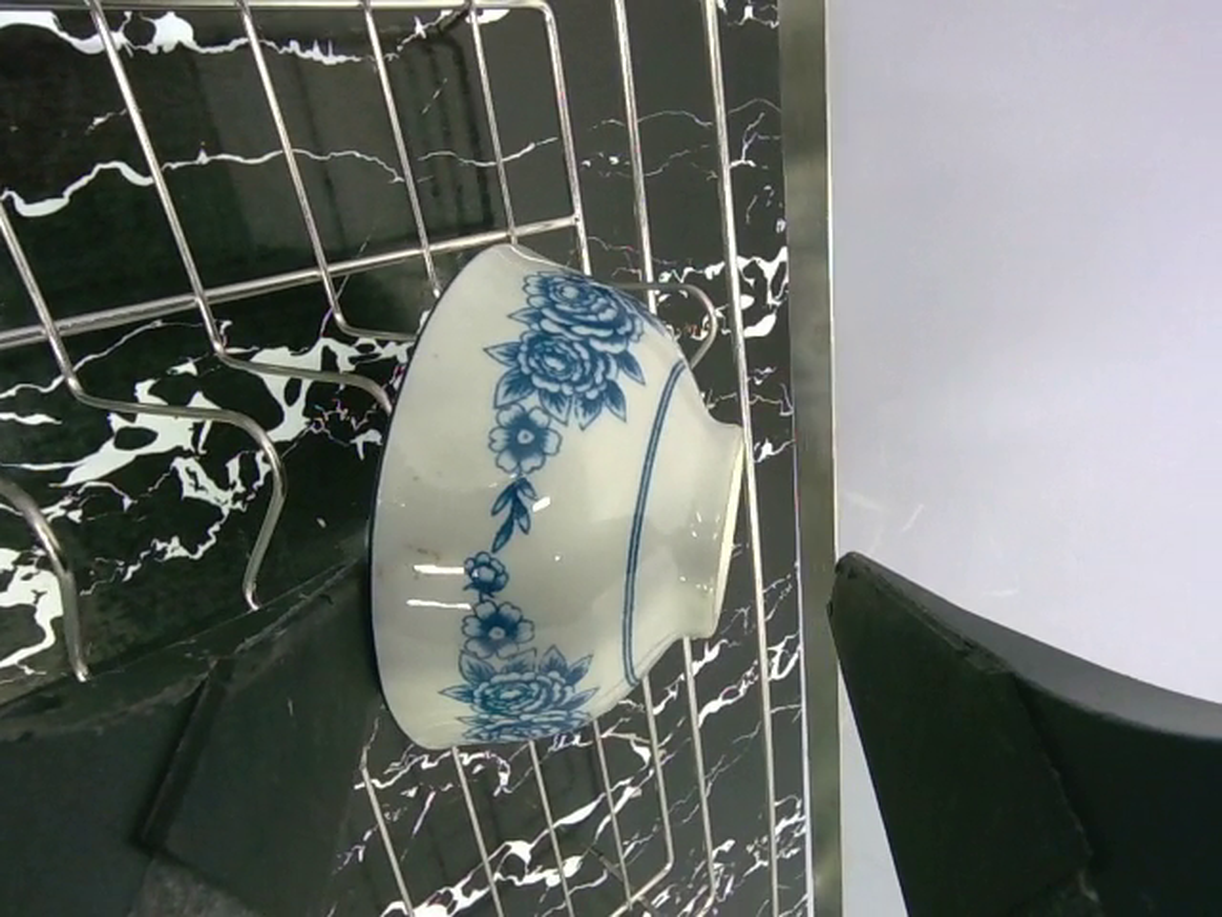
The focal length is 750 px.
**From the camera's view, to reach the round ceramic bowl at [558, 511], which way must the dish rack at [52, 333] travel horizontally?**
Right.

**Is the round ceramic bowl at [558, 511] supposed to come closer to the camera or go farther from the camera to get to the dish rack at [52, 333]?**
Farther.

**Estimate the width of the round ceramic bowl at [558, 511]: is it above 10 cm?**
No.

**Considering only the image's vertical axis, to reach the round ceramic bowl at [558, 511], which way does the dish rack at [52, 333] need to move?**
Down.

